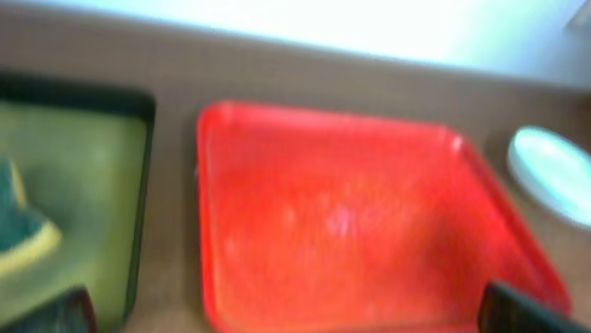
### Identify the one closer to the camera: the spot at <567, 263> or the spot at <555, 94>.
spot at <567, 263>

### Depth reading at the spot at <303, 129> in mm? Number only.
526

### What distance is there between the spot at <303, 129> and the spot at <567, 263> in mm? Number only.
385

